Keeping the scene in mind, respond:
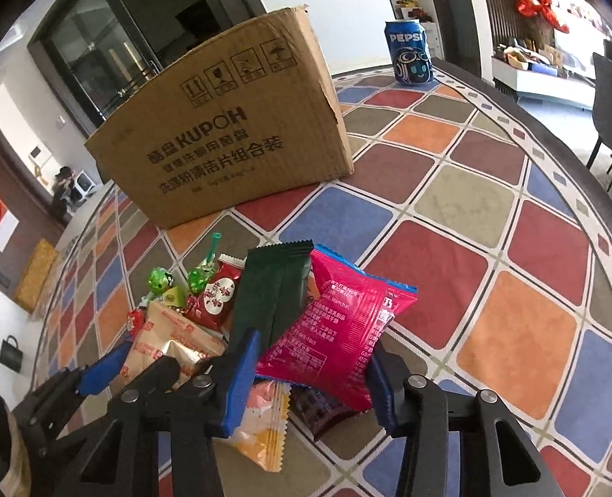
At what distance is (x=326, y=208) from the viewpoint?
20.0cm

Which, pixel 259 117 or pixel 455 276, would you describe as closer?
pixel 455 276

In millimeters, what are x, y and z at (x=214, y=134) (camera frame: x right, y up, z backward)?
(-71, 89, -176)

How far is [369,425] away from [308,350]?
56mm

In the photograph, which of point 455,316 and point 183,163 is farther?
point 183,163

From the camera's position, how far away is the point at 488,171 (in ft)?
0.55

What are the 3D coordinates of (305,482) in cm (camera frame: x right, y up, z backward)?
(-0.1, -12.0, -8.9)

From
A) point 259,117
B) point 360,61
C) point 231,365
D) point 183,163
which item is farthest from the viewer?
point 360,61

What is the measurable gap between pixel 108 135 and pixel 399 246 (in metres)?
0.26

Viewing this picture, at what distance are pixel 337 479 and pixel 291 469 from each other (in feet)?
0.08

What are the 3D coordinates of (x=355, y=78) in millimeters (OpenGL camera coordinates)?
(91, 318, -392)

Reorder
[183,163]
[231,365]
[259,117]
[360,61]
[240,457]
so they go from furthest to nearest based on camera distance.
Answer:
[360,61] > [183,163] > [259,117] > [240,457] > [231,365]

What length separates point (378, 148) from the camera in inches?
8.96

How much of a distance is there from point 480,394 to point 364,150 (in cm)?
22.5

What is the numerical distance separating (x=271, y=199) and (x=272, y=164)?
3.9 cm

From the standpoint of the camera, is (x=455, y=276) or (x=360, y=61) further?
(x=360, y=61)

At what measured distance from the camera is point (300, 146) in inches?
7.36

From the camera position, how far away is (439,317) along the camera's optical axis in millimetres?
121

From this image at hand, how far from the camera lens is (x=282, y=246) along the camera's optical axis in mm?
166

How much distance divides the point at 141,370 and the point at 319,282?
0.12 metres

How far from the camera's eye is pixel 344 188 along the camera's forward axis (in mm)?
207

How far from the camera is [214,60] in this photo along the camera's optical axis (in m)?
0.13

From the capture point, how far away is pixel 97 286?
283 mm
